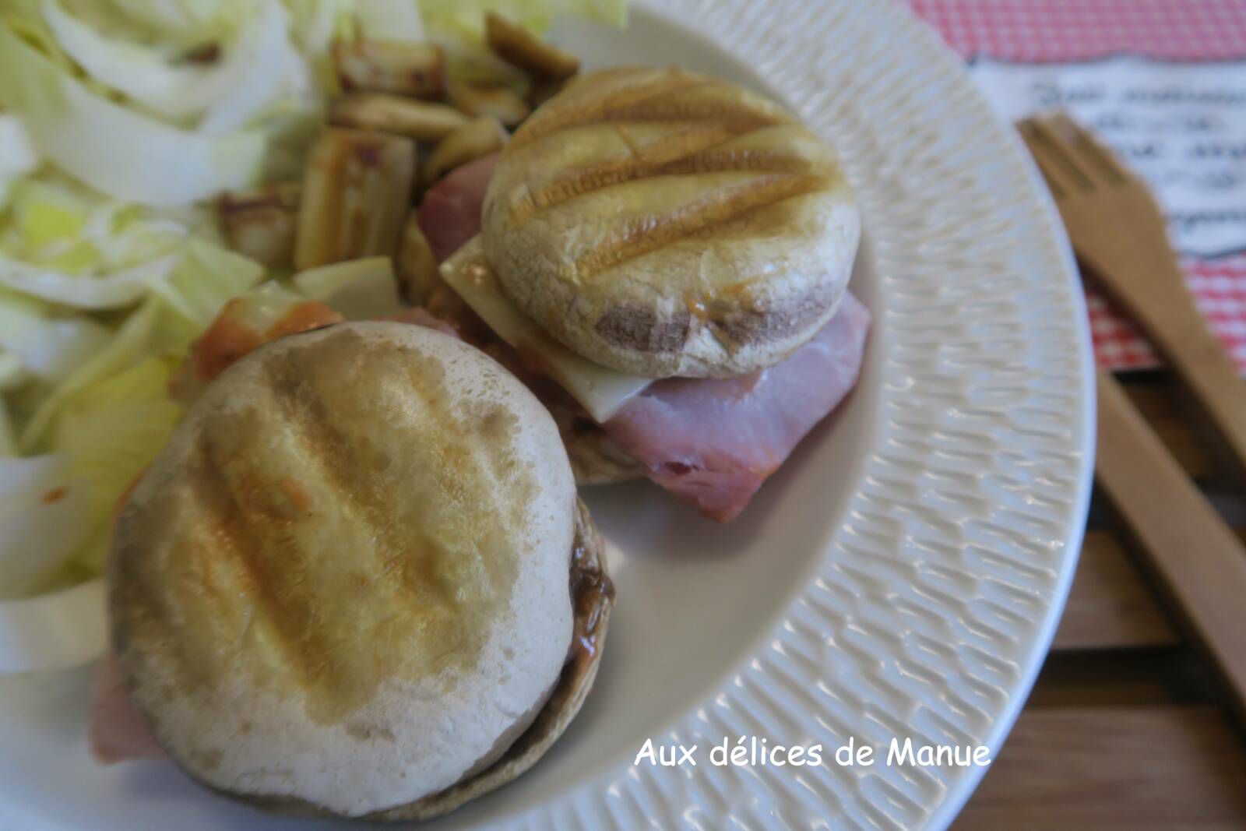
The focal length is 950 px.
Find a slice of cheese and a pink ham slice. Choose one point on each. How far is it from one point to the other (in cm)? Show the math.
Slice of cheese: pixel (533, 339), depth ≈ 18.0 cm
Pink ham slice: pixel (740, 419), depth ≈ 18.6 cm
Gap across the image ≈ 4.3 cm
Depth gap = 18.6 - 18.0 = 0.6 cm
Total distance = √(gap across the image² + depth gap²) = √(4.3² + 0.6²) = 4.3 cm
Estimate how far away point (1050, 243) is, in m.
0.203
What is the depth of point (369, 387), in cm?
15.0
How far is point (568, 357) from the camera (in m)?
0.178
